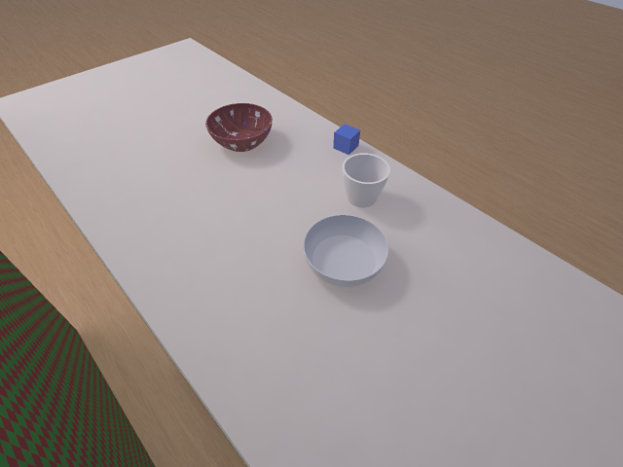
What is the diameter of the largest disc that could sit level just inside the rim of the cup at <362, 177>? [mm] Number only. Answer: 69
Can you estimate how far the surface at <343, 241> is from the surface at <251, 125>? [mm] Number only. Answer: 344
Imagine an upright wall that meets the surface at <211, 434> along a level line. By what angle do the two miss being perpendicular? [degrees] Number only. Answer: 0
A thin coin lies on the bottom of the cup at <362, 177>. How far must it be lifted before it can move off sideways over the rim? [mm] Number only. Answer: 62
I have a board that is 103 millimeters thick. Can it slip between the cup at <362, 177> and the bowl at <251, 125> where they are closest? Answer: Yes.
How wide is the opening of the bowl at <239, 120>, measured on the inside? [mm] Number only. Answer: 119
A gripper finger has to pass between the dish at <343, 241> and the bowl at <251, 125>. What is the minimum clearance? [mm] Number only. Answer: 226
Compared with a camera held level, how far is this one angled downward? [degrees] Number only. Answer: 49
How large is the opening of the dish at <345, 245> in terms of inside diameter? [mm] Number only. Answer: 117
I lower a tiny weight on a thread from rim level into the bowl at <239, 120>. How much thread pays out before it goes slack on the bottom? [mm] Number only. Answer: 43
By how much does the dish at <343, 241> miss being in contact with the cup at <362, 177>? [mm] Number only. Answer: 46
